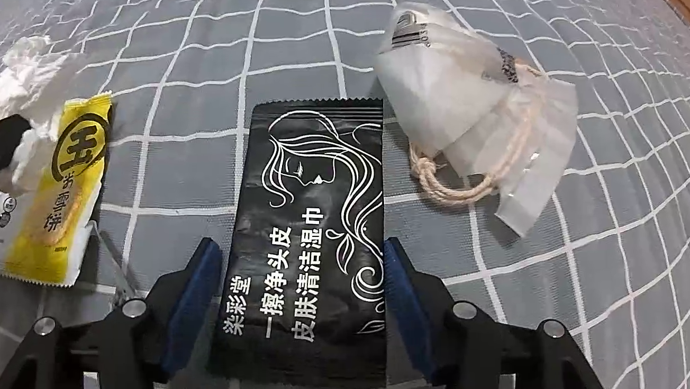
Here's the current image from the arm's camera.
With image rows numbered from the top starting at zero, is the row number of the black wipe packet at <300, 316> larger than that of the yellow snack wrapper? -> yes
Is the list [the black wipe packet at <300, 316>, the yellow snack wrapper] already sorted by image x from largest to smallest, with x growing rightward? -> yes
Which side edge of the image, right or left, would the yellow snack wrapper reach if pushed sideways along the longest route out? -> right
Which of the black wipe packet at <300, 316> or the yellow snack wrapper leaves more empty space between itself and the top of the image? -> the black wipe packet
